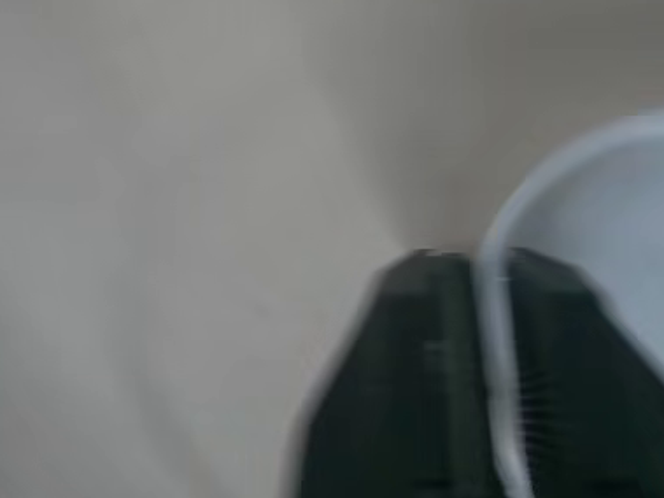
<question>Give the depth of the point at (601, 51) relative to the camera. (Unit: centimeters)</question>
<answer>8.7</answer>
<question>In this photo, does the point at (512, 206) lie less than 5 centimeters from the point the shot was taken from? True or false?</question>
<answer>false</answer>
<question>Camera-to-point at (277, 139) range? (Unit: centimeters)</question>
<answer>10.2</answer>
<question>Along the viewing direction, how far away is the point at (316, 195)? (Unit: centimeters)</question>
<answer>10.3</answer>
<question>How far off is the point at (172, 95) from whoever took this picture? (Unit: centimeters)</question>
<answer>10.4</answer>
